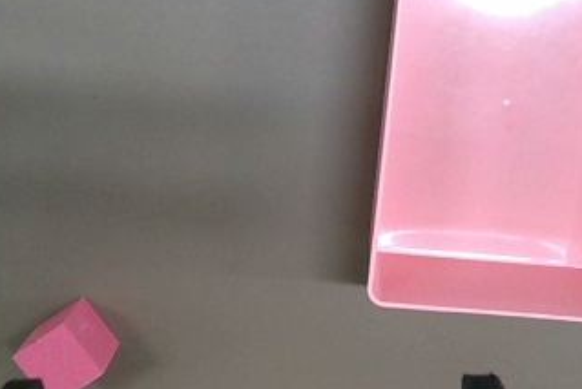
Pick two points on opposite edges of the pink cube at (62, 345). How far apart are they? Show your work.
Real size: about 6.9 cm
Edges: (44, 322), (90, 381)
Size in pixels = sqrt((90 - 44)^2 + (381 - 322)^2) = 75 px
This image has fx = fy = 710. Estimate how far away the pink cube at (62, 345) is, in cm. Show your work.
Distance from the camera = focal length * real size / size in pixels = 710 * 6.9 / 75 = 65.3 cm
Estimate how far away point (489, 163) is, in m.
0.655
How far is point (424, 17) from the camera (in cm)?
63.1
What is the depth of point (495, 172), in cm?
65.6
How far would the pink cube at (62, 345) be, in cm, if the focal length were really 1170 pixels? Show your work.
Distance from the camera = focal length * real size / size in pixels = 1170 * 6.9 / 75 = 107.6 cm
